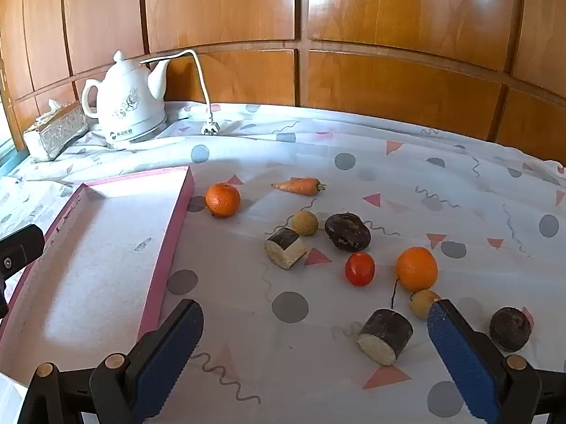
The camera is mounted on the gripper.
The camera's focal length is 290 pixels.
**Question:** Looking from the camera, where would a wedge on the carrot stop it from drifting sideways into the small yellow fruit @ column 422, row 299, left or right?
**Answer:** right

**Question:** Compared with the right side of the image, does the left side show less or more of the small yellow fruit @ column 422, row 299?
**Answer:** less

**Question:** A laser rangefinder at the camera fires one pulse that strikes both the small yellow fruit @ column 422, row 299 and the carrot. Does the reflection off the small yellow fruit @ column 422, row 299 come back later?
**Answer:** no

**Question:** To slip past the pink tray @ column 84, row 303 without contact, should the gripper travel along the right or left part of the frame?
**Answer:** right

